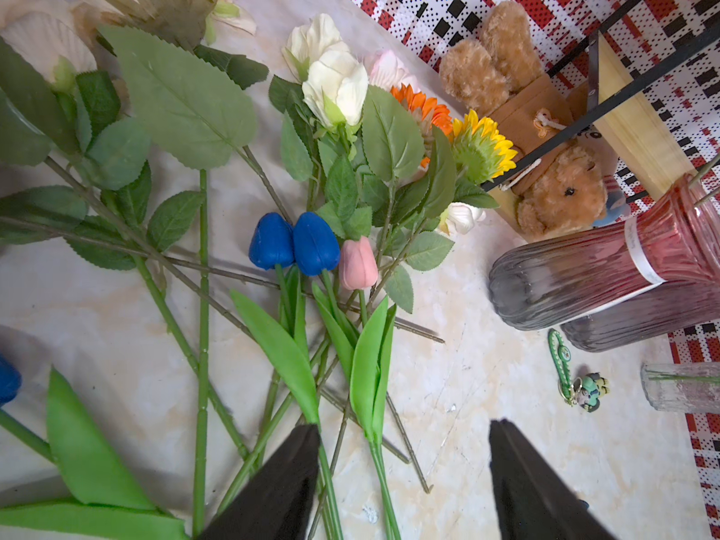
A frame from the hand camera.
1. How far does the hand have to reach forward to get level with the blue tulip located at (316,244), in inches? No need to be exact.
About 6 in.
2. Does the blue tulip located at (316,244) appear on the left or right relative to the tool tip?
That's left.
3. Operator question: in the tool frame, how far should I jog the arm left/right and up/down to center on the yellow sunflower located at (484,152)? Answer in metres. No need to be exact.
It's 0.09 m to the right and 0.04 m up in the gripper's frame.
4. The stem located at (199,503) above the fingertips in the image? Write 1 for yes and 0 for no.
0.
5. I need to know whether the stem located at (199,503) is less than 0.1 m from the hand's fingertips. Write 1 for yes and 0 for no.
0
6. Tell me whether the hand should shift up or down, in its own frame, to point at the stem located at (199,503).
To aim directly at the stem located at (199,503), the end effector must shift, in its own frame, down.
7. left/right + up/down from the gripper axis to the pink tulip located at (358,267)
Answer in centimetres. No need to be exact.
Aligning the claw with the pink tulip located at (358,267) in the gripper's own frame takes 4 cm to the left and 3 cm down.
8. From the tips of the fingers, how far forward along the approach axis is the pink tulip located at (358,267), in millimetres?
Roughly 165 mm.
